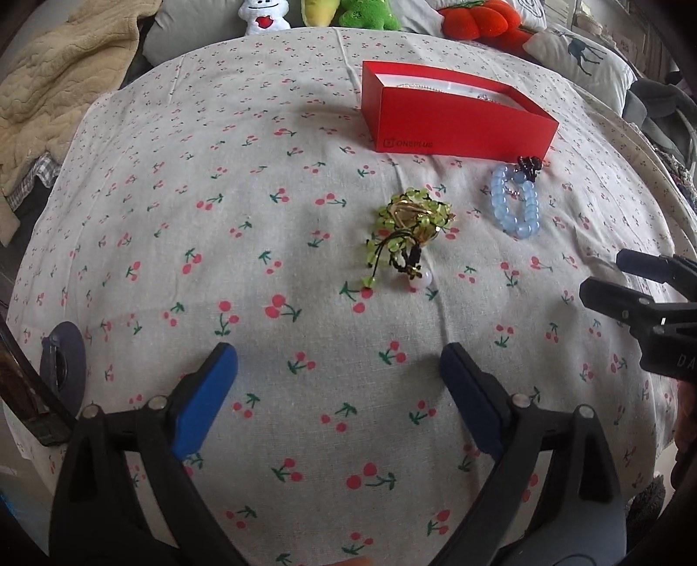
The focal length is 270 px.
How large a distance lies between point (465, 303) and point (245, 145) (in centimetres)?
19.6

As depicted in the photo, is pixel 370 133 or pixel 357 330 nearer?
pixel 357 330

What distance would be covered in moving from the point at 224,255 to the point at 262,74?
1.075 ft

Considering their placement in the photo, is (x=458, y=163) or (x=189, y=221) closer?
(x=189, y=221)

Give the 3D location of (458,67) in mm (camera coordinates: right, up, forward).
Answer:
(217, 370, 335)

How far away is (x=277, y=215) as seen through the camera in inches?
6.07

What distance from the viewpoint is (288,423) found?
93 millimetres

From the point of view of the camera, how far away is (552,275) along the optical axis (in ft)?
0.421

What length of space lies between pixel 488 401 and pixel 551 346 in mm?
73

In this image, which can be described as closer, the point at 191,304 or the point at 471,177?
the point at 191,304

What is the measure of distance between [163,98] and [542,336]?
1.844 feet

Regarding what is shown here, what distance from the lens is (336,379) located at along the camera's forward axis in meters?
0.104

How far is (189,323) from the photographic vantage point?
118 millimetres

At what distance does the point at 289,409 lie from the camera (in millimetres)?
97

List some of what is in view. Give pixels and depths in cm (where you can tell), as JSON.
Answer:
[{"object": "cherry-print cloth", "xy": [217, 217], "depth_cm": 15.4}, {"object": "green bead bracelet", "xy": [407, 235]}]

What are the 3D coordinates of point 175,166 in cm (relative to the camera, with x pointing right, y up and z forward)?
(-13.9, 9.2, 18.7)

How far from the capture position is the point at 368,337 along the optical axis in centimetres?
11.4

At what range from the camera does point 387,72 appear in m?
0.204
